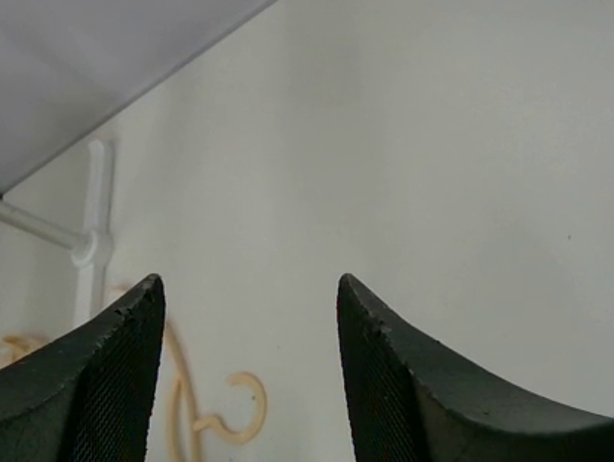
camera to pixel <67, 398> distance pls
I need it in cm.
Around 7.3 cm.

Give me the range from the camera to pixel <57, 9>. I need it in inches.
The depth is 29.6 in.

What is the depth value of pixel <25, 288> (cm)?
Close to 87.1 cm.

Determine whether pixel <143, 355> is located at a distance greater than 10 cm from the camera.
Yes.

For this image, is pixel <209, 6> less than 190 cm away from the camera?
Yes.

